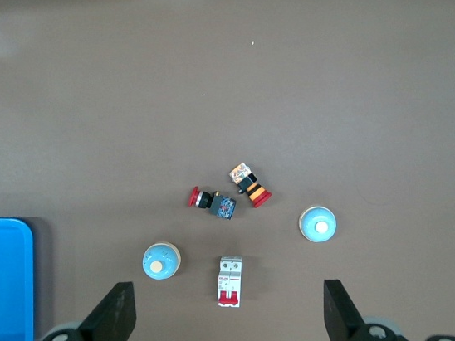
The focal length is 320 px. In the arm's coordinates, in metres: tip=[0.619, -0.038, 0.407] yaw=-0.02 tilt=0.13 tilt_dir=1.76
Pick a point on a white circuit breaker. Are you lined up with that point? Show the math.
White circuit breaker: at (228, 292)
Spot straight below the gripper: (248, 204)
Error right in the picture ≈ -0.031 m
Error up in the picture ≈ -0.134 m
Picture right, in the arm's axes = (cos(yaw), sin(yaw)) = (cos(-0.02), sin(-0.02)) = (1.000, -0.020)
Picture up, in the arm's axes = (-sin(yaw), cos(yaw)) = (0.020, 1.000)
Move = error right × picture right + error up × picture up = -0.031 × (1.000, -0.020) + (-0.134) × (0.020, 1.000) = (-0.034, -0.133) m
New position = tip + move = (0.619, -0.038) + (-0.034, -0.133) = (0.585, -0.171) m
Distance to move = √((-0.034)² + (-0.133)²) = 0.137 m
Lined up (within 0.02 m)? 0.137 ≥ 0.02, so no
